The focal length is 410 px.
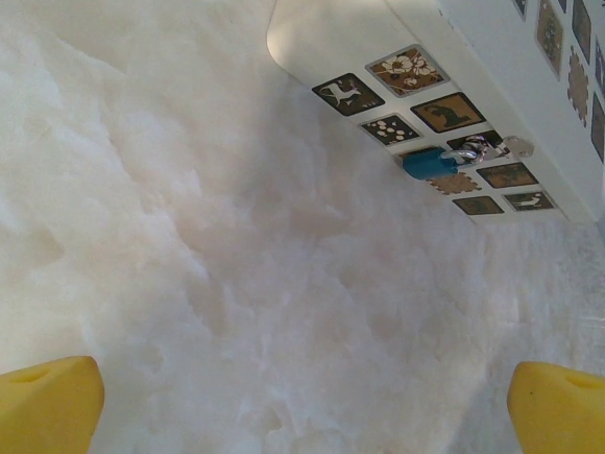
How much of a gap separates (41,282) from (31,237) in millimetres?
15

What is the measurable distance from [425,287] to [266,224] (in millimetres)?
139

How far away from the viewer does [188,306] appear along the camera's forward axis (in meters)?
0.16

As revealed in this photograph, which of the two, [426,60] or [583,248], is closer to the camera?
[426,60]

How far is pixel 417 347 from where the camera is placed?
0.27m

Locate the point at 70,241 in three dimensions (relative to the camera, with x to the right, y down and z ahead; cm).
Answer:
(-7.8, 0.5, 13.6)

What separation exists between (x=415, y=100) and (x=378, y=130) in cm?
3.8

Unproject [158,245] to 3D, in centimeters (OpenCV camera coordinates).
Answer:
(-5.5, 0.7, 15.6)

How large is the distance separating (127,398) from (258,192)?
0.10 metres

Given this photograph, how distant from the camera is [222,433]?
169mm

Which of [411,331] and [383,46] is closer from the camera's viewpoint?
[383,46]

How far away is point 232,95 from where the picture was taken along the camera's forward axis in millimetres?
184

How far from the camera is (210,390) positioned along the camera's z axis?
16.7 cm

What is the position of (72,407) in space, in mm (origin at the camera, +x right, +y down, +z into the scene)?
(-47, 37, 83)

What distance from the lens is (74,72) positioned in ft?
0.46

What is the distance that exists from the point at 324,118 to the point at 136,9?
10.4 centimetres

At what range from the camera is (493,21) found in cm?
17.6

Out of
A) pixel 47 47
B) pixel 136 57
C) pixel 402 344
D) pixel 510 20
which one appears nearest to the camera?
pixel 47 47

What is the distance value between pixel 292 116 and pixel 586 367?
0.54 m

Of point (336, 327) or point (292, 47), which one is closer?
point (292, 47)

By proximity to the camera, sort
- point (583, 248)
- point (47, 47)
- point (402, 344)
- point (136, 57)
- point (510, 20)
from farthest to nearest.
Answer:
point (583, 248) > point (402, 344) > point (510, 20) > point (136, 57) > point (47, 47)

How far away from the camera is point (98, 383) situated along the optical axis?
0.10 metres

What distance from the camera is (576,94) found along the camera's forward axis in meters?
0.25
